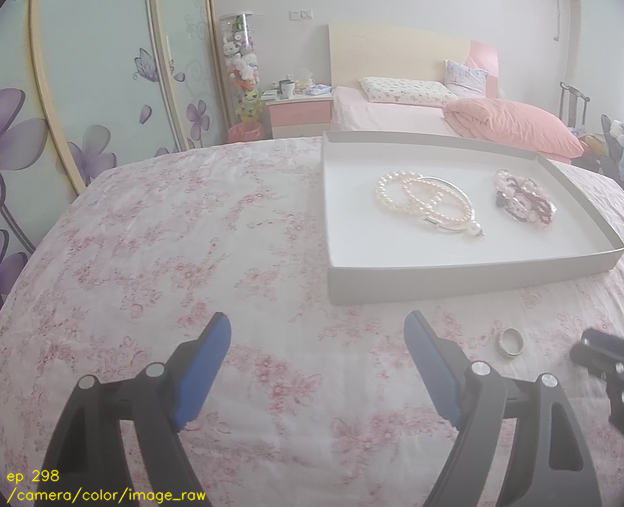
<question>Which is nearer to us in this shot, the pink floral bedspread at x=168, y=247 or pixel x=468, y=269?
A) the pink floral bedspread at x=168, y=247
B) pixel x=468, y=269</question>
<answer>B)</answer>
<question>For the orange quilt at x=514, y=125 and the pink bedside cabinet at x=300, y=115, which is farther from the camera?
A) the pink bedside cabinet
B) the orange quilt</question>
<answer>A)</answer>
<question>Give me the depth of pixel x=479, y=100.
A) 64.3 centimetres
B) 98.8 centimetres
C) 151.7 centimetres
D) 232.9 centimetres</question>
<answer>B)</answer>
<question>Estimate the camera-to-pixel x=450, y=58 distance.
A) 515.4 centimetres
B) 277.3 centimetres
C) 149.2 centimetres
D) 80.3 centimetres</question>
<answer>C)</answer>
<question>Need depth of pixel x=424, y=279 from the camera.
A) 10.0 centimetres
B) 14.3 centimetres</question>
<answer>B)</answer>
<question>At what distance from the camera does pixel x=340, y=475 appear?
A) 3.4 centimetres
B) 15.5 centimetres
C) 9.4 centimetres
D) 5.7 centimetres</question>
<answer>C)</answer>
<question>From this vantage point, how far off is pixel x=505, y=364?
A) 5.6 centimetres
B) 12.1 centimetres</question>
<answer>B)</answer>
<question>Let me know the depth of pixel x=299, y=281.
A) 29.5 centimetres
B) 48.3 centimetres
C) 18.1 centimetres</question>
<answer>C)</answer>
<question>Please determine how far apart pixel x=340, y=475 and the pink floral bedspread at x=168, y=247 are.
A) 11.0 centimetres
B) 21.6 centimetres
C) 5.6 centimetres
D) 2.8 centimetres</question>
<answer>B)</answer>
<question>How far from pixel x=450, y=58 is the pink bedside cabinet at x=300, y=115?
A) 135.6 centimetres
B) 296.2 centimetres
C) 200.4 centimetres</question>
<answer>A)</answer>
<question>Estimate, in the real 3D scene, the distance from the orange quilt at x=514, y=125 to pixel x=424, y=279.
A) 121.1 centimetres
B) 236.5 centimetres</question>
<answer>A)</answer>
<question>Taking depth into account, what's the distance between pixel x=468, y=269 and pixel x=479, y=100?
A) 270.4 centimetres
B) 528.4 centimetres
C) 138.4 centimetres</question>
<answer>C)</answer>
